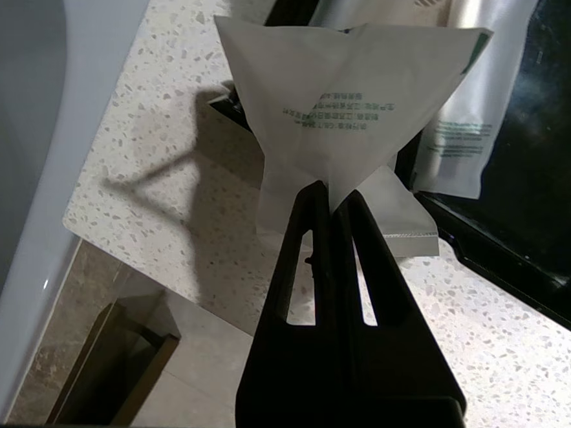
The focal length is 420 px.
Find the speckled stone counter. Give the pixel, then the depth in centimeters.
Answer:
[170,192], 24.1 centimeters

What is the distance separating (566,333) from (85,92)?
0.45 m

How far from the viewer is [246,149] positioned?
22.7 centimetres

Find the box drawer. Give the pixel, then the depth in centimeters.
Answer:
(558, 237), 21.9 centimeters

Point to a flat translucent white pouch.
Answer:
(344, 108)

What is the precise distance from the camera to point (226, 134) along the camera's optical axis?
0.23 meters

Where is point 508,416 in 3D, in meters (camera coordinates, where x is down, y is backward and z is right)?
(0.129, -0.261, 0.142)

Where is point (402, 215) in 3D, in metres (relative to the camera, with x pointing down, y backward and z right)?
(0.000, -0.148, 0.041)

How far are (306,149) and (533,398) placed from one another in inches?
9.35

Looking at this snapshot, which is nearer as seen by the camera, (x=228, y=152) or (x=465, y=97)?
(x=465, y=97)

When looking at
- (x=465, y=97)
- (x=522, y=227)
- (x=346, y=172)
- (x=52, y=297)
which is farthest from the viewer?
(x=52, y=297)

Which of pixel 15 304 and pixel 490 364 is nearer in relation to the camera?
pixel 490 364

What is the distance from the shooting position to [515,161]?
21.0 cm

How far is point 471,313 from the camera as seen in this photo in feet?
0.79

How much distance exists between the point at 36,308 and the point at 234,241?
0.48 meters

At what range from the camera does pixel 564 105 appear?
19.8 cm

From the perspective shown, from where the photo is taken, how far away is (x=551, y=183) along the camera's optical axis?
0.21 metres

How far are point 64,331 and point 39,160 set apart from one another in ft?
0.84

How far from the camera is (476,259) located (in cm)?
19.6

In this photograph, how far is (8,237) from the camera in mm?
570
